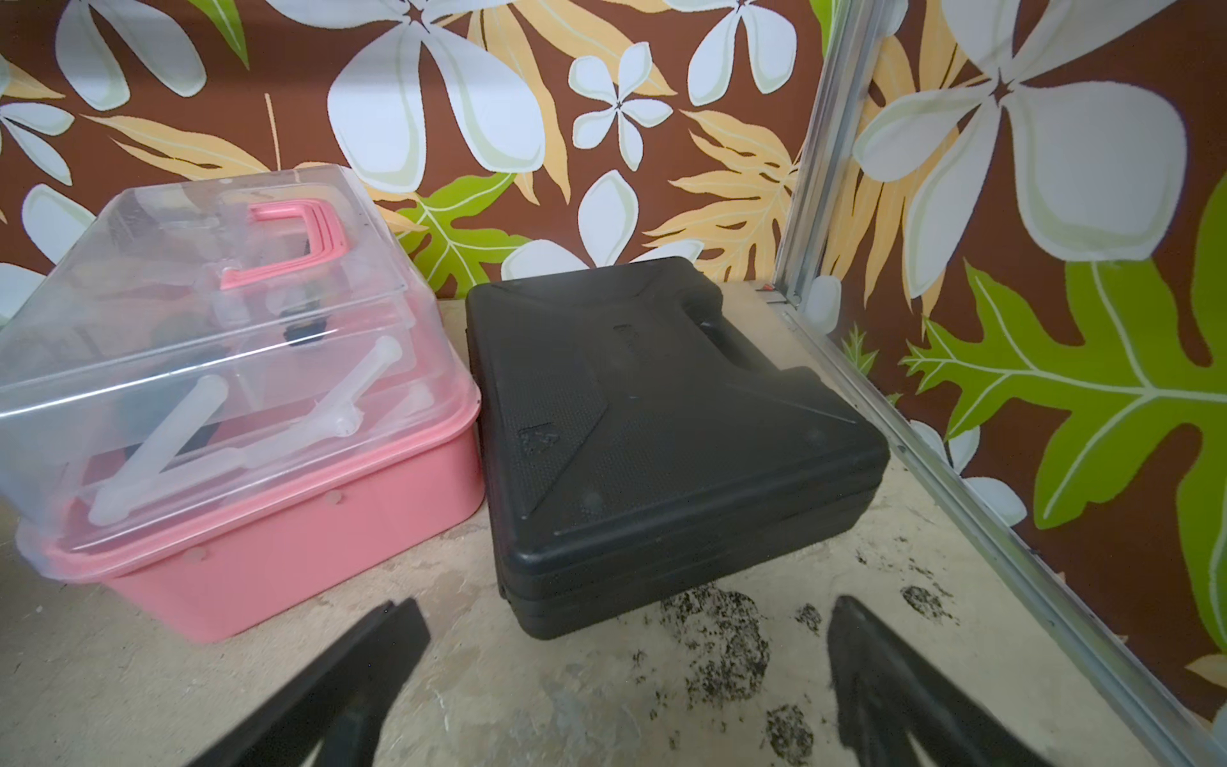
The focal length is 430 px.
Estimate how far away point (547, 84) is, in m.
0.39
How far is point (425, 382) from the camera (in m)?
0.19
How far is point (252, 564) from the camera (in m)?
0.18
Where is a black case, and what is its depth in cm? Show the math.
Position in the image: (663, 424)
Endpoints: (484, 466), (858, 412)
Apparent size = √((858 - 484)² + (466 - 412)²) = 378 px
True size ≈ 18.5 cm
Depth = focal length · true size / apparent size = 430 · 18.5 / 378 = 21.0 cm
